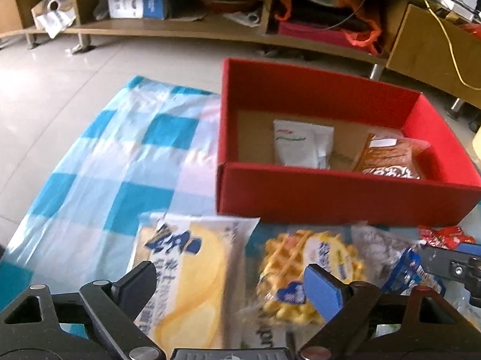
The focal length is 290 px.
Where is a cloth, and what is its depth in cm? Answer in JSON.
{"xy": [147, 155], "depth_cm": 29.7}
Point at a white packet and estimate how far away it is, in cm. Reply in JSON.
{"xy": [302, 144], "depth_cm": 29.1}
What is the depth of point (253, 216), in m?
0.251
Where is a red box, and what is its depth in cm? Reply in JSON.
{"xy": [259, 91], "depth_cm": 34.0}
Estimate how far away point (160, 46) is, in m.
0.950
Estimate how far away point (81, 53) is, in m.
0.944
